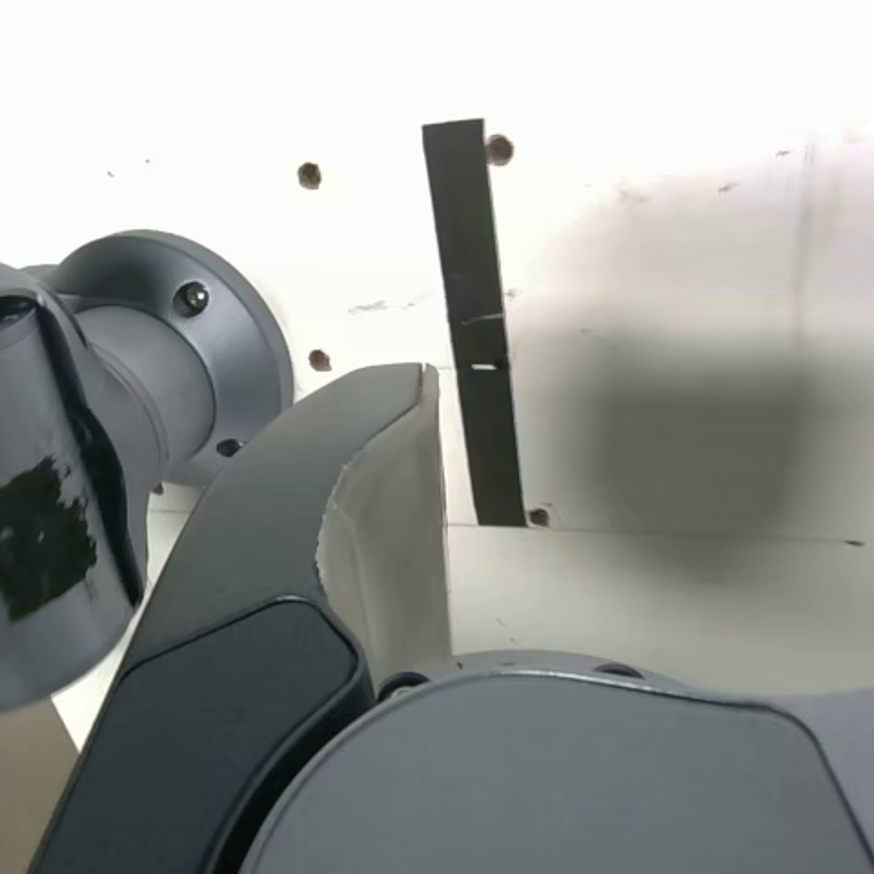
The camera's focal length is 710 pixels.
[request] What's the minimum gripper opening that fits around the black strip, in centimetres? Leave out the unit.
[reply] 1.9
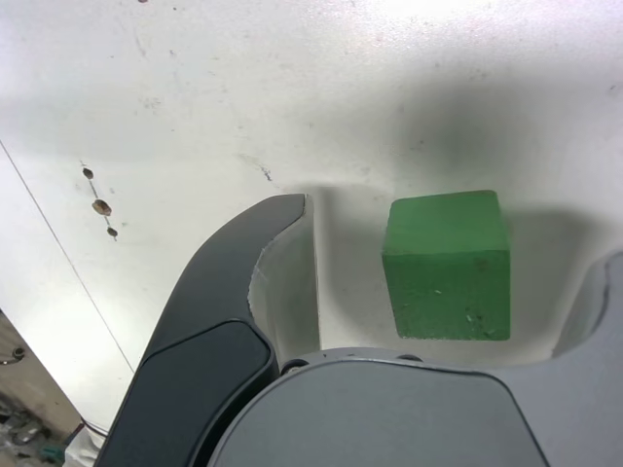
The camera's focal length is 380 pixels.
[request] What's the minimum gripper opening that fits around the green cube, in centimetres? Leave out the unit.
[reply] 3.8
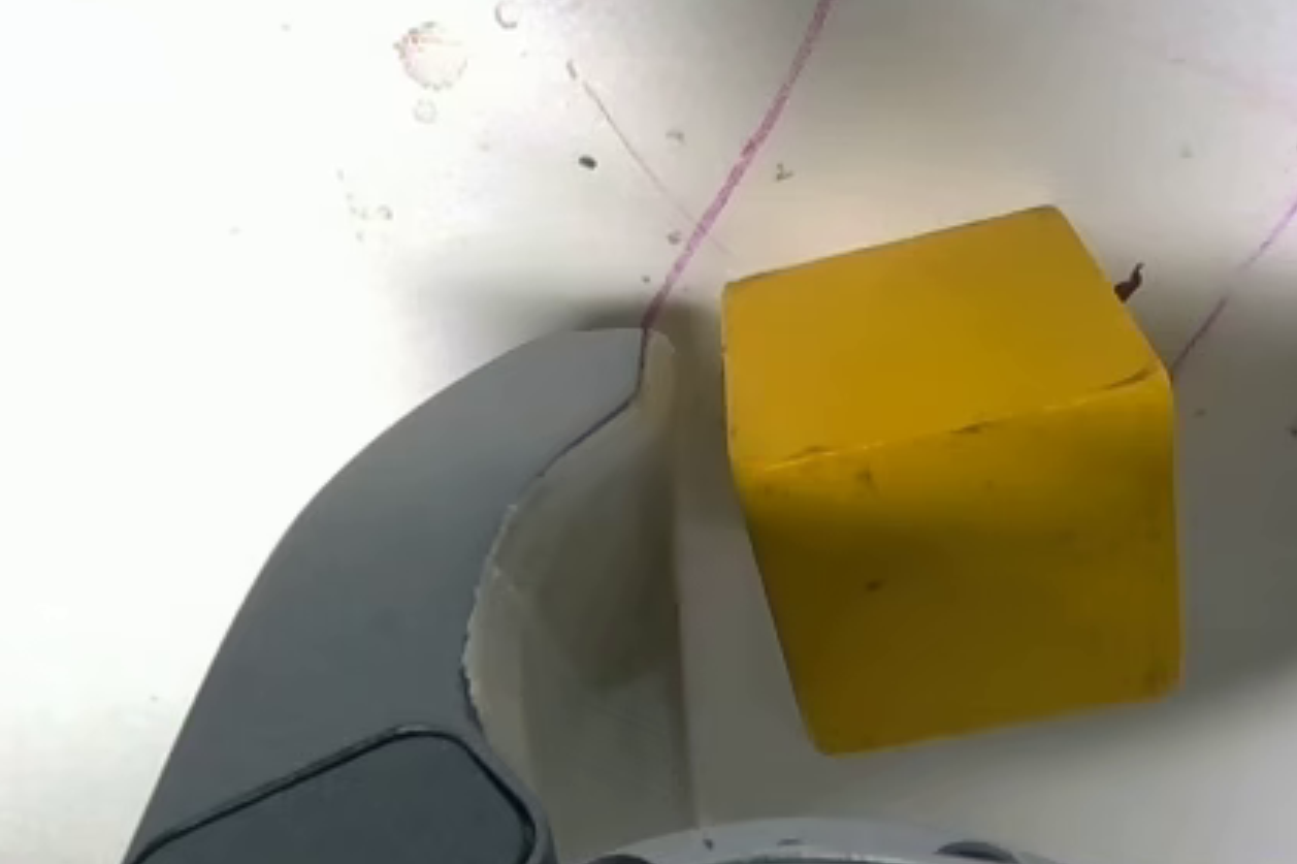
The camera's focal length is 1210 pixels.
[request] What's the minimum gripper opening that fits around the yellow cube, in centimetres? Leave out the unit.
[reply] 4.0
